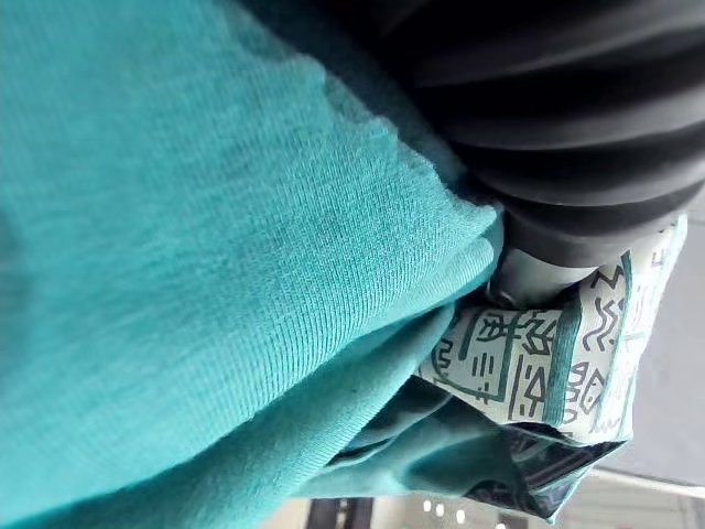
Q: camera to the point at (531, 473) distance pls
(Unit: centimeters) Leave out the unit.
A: 9.3
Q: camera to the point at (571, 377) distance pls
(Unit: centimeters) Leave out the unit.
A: 7.6
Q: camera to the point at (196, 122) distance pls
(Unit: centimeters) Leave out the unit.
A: 4.0
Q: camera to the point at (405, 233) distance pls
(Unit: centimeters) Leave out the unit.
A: 5.9
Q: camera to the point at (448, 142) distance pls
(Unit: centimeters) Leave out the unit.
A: 6.3
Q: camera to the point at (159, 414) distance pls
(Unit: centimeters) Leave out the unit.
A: 4.6
